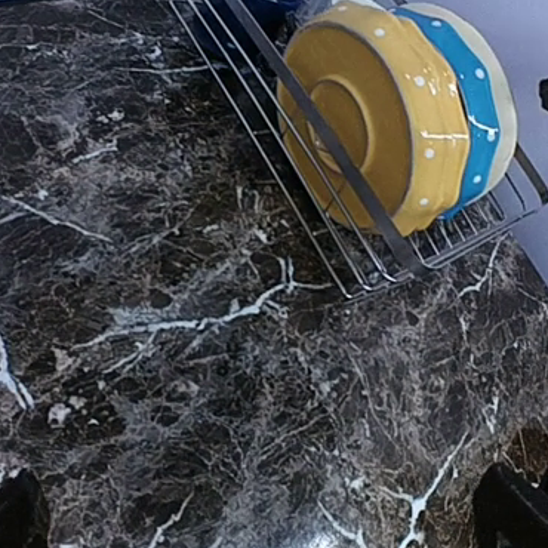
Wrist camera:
(1) If the camera were level and pointing due north, would the rack located at (403, 255) be toward the east or west?
Solution: east
(2) Is a small leftward camera yaw a good way to centre the rack located at (403, 255)?
Solution: no
